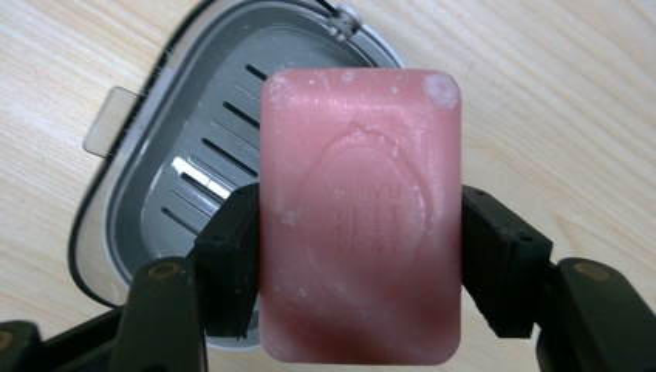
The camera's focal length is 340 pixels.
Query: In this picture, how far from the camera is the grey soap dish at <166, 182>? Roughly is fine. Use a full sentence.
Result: From the viewpoint of this photo, the grey soap dish at <166, 182> is 13 centimeters away.
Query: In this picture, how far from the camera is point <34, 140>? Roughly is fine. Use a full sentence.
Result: From the viewpoint of this photo, point <34, 140> is 15 centimeters away.
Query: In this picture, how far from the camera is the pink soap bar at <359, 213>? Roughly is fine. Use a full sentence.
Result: From the viewpoint of this photo, the pink soap bar at <359, 213> is 8 centimeters away.
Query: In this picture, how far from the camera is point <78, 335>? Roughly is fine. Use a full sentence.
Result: From the viewpoint of this photo, point <78, 335> is 6 centimeters away.
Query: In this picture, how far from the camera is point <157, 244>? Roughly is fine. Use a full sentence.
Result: From the viewpoint of this photo, point <157, 244> is 13 centimeters away.
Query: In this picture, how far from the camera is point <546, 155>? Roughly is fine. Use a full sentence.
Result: From the viewpoint of this photo, point <546, 155> is 18 centimeters away.
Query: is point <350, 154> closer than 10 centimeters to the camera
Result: yes
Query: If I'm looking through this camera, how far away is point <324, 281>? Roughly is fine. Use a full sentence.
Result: Relative to the camera, point <324, 281> sits at a depth of 8 centimeters.
